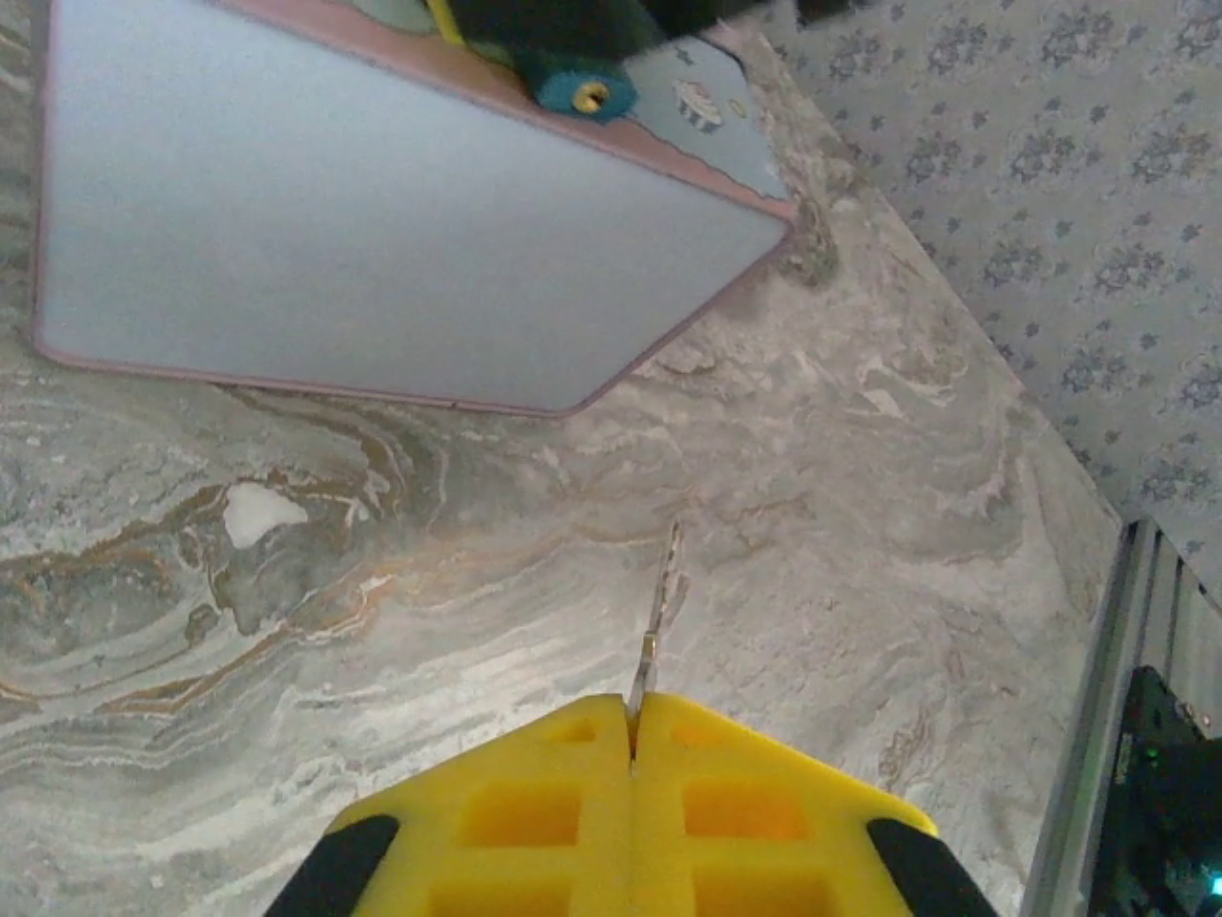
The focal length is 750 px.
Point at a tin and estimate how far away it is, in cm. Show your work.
Location: (344, 230)
Edge pixels: (40, 166), (783, 236)
Span in pixels = √((783 - 40)² + (236 - 166)²) = 746 px
Actual span ≈ 16.6 cm
Distance from the camera = focal length · actual span / span in pixels = 750 · 16.6 / 746 = 16.7 cm
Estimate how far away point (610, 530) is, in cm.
27.9
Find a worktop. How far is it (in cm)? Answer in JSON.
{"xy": [382, 554], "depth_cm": 22.2}
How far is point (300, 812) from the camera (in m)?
0.179
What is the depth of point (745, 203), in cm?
18.7
